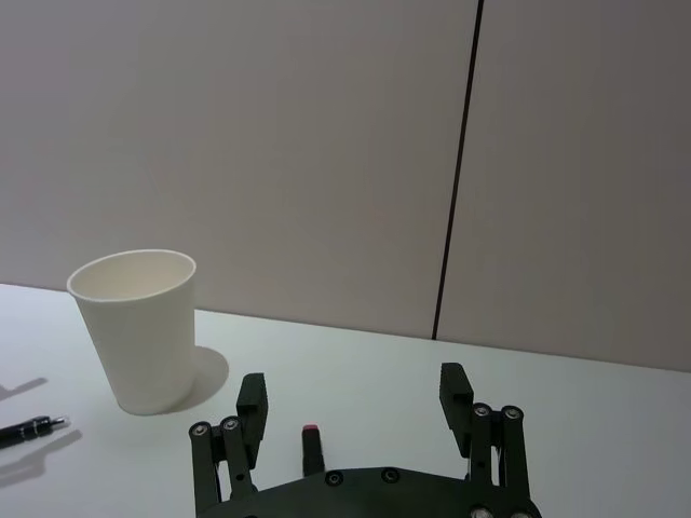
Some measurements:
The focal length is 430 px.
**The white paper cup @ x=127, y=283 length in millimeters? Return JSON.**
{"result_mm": 132}

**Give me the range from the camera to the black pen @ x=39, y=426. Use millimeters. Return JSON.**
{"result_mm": 324}

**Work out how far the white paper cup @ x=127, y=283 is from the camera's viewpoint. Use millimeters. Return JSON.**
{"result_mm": 357}

